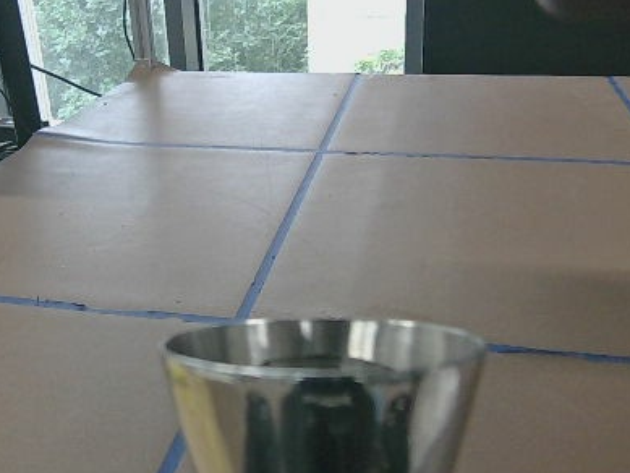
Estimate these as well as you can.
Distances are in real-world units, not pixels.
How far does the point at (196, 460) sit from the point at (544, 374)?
0.381 m
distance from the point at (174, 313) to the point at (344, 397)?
0.439 m
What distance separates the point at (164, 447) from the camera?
0.466 m
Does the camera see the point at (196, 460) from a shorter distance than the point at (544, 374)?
Yes
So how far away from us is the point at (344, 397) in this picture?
0.184 m
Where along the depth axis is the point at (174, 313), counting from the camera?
0.606 m
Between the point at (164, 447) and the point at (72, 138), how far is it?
0.655 m
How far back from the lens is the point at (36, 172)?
0.897 m
